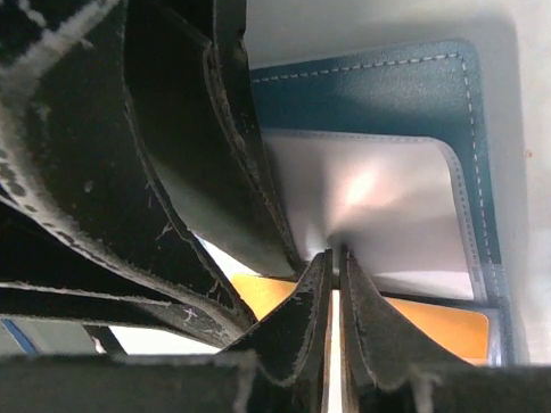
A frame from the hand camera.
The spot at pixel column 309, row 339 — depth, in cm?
About 8.2 cm.
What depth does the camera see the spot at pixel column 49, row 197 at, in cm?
About 6.4 cm.
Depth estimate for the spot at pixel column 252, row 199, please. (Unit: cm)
About 13.2 cm.
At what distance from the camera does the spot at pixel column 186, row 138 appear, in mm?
About 120 mm.
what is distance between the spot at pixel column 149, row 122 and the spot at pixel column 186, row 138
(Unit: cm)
About 0.9 cm.
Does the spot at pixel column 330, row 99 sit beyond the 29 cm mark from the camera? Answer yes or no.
No.
